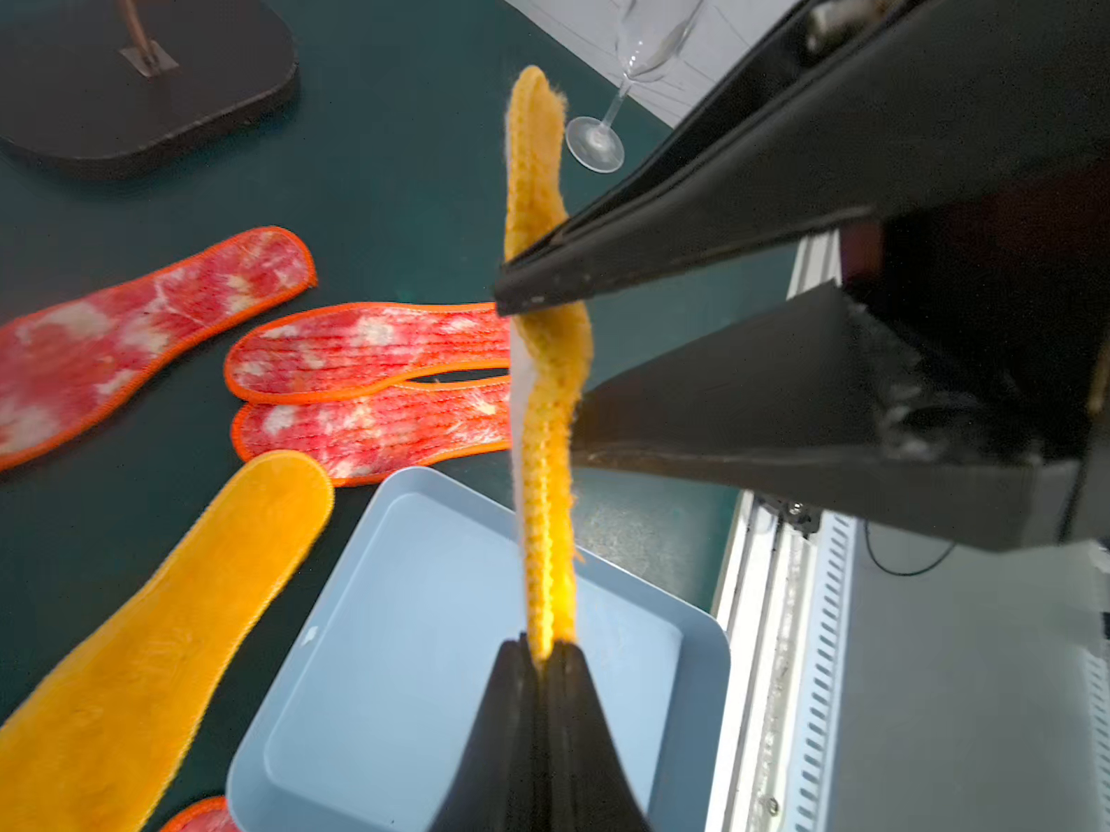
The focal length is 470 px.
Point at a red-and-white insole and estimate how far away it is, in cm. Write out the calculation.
Pixel: (329, 353)
Endpoints: (358, 303), (373, 391)
Size in pixels = √((373 - 358)² + (391 - 303)²) = 89 px
Real size ≈ 6.7 cm
Distance = focal length · real size / size in pixels = 470 · 6.7 / 89 = 35.4 cm
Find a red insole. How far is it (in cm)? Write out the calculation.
Pixel: (49, 374)
Endpoints: (65, 303), (118, 405)
Size in pixels = √((118 - 65)² + (405 - 303)²) = 115 px
Real size ≈ 7.0 cm
Distance = focal length · real size / size in pixels = 470 · 7.0 / 115 = 28.6 cm
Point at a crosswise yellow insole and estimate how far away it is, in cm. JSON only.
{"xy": [77, 766], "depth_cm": 23.2}
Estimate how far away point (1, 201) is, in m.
0.301
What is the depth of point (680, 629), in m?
0.362
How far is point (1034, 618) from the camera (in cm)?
51.8
